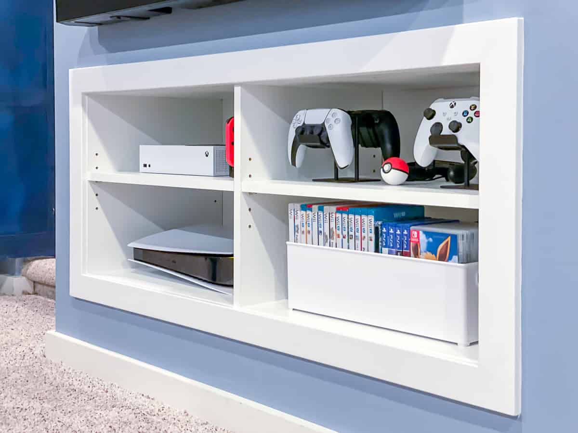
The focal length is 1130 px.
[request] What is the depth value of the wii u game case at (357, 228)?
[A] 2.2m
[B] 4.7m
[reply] A
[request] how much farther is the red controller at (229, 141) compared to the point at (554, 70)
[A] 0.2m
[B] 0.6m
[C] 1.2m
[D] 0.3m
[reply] B
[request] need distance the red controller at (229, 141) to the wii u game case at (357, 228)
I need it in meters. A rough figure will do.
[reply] 0.4m.
